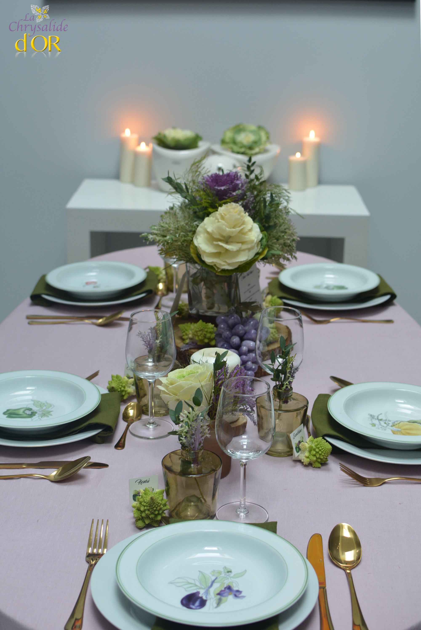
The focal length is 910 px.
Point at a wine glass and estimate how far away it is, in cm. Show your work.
Position in the image: (244, 436)
Endpoints: (243, 522), (246, 376)
Size in pixels = sqrt((246 - 243)^2 + (522 - 376)^2) = 146 px
Physical size ≈ 22.1 cm
Depth = focal length * physical size / size in pixels = 910 * 22.1 / 146 = 137.7 cm
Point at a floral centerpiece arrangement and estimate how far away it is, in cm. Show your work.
Position in the image: (224, 232)
Endpoints: (189, 311), (254, 164)
Size in pixels = sqrt((254 - 189)^2 + (311 - 164)^2) = 161 px
Physical size ≈ 31.9 cm
Depth = focal length * physical size / size in pixels = 910 * 31.9 / 161 = 180.3 cm
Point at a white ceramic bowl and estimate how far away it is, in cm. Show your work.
Position in the image: (329, 280)
Endpoints: (278, 276), (379, 281)
Size in pixels = sqrt((379 - 278)^2 + (281 - 276)^2) = 101 px
Physical size ≈ 24.9 cm
Depth = focal length * physical size / size in pixels = 910 * 24.9 / 101 = 224.3 cm
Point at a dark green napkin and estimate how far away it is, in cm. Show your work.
Position in the image: (66, 296)
Endpoints: (31, 295), (156, 287)
Size in pixels = sqrt((156 - 31)^2 + (295 - 287)^2) = 125 px
Physical size ≈ 29.4 cm
Depth = focal length * physical size / size in pixels = 910 * 29.4 / 125 = 214.0 cm
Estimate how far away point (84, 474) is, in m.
1.497
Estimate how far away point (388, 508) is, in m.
1.438
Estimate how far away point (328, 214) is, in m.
2.867
